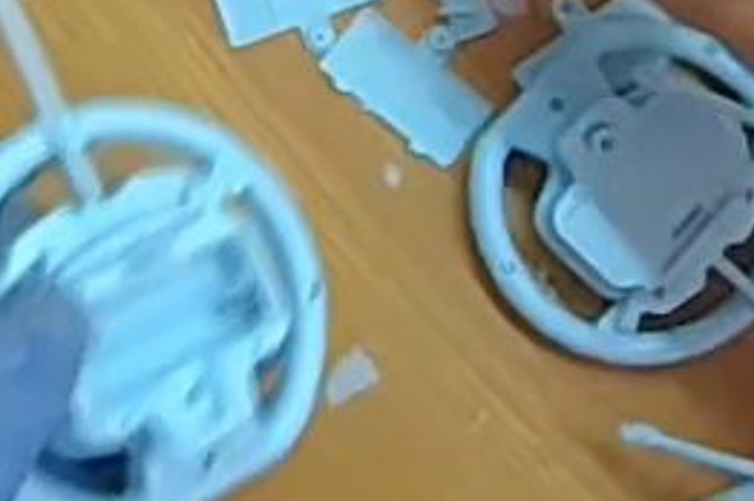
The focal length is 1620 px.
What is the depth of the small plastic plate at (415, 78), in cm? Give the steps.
Edge pixels: (342, 32), (471, 141)
Actual size ~ 5.3 cm
Size in pixels = sqrt((471 - 342)**2 + (141 - 32)**2) = 169 px
Depth = focal length * actual size / size in pixels = 1620 * 5.3 / 169 = 50.8 cm
